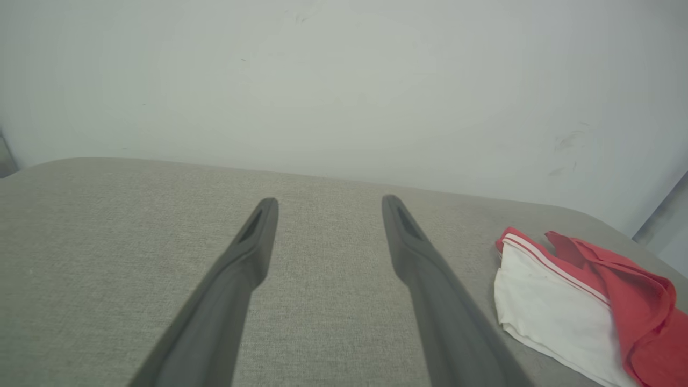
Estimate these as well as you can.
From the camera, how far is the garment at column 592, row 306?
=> ~24.7 cm
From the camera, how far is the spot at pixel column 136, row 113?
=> ~55.8 cm
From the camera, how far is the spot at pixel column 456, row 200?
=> ~48.0 cm
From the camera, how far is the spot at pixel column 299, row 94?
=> ~57.2 cm
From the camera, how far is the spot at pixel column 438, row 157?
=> ~67.9 cm
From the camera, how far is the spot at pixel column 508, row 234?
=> ~32.0 cm
